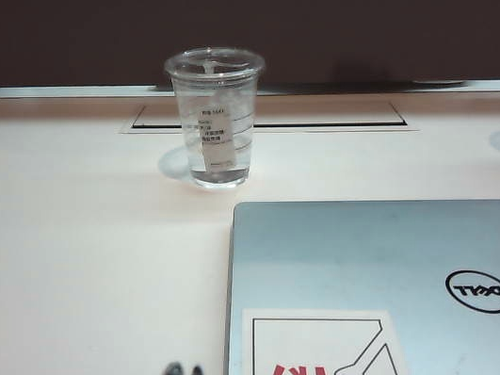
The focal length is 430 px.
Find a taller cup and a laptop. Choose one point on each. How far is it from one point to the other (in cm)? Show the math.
Taller cup: at (214, 78), depth ≈ 37.6 cm
Laptop: at (436, 264), depth ≈ 30.4 cm
Gap across the image ≈ 22.2 cm
Depth gap = 37.6 − 30.4 = 7.2 cm
Total distance = √(gap across the image² + depth gap²) = √(22.2² + 7.2²) = 23.3 cm
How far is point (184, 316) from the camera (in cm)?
29.8
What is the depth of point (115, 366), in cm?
26.4
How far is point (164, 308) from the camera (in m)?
0.305
